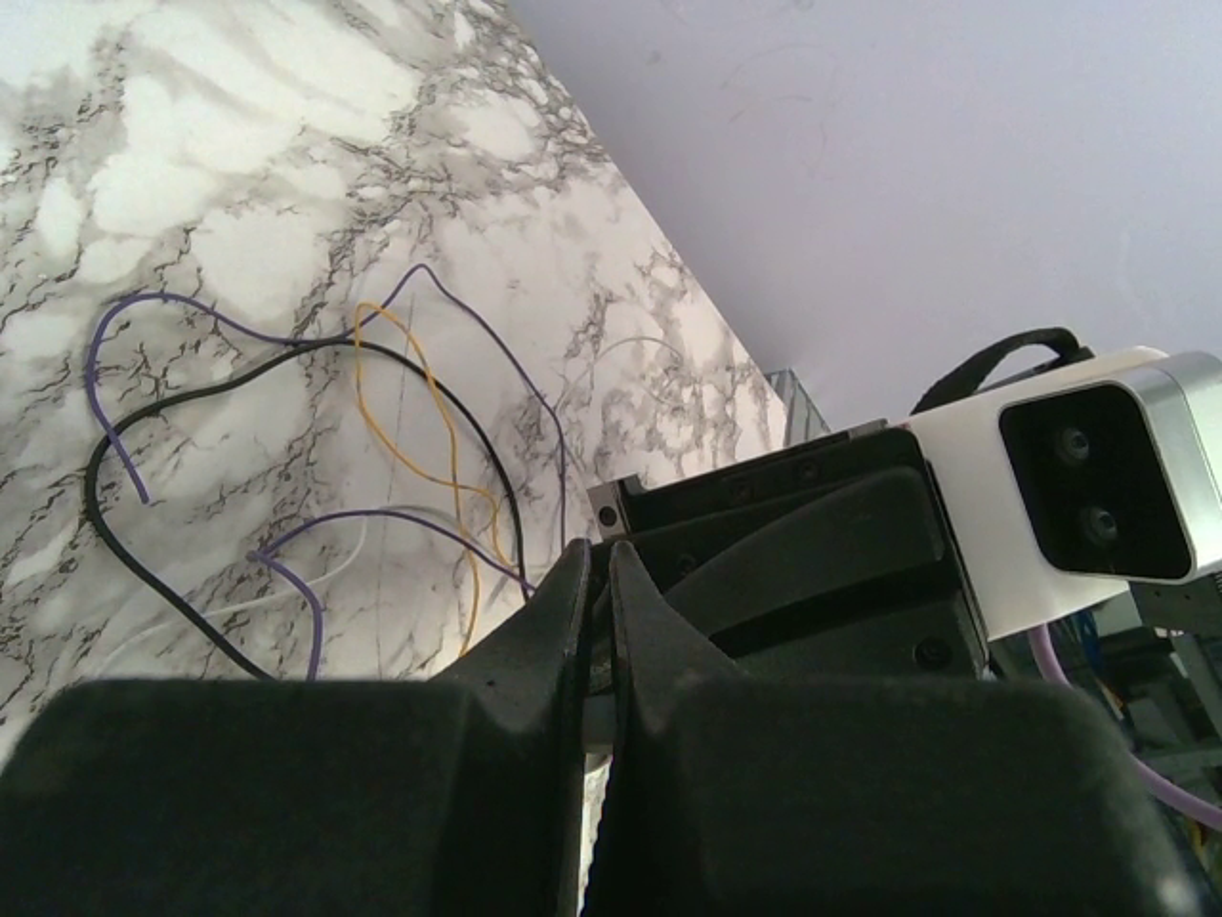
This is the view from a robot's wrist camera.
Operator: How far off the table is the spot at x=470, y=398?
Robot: ~0.0 centimeters
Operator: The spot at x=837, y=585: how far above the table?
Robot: ~15.9 centimeters
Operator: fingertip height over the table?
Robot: ~12.9 centimeters
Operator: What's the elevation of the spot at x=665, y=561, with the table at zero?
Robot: ~11.8 centimeters
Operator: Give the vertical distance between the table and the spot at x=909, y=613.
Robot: ~17.0 centimeters
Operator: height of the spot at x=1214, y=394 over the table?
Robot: ~23.9 centimeters
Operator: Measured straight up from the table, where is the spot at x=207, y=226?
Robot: ~0.0 centimeters
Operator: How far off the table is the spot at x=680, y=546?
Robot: ~12.3 centimeters
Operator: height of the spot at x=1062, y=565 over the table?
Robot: ~20.0 centimeters
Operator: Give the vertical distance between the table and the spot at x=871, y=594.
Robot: ~16.3 centimeters
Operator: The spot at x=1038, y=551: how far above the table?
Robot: ~19.7 centimeters
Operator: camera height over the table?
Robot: ~21.8 centimeters
